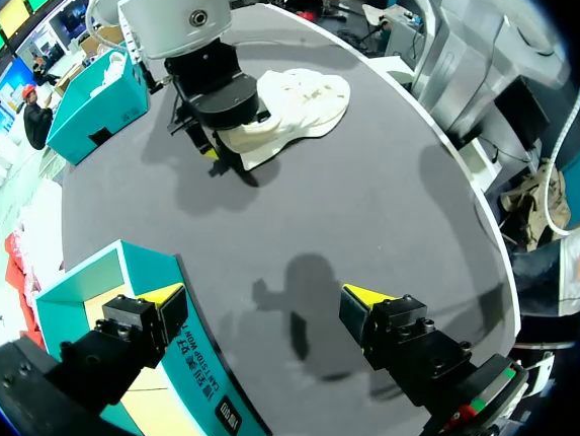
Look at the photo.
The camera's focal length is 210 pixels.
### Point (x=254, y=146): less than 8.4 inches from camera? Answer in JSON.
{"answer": false}

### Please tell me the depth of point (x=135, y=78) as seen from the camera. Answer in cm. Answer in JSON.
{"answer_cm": 36.5}

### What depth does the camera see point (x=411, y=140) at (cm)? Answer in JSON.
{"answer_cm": 39.2}

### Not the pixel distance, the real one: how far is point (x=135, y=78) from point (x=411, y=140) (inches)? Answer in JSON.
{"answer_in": 27.7}

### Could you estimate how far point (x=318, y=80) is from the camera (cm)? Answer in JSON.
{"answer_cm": 31.2}

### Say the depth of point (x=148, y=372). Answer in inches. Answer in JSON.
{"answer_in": 9.7}

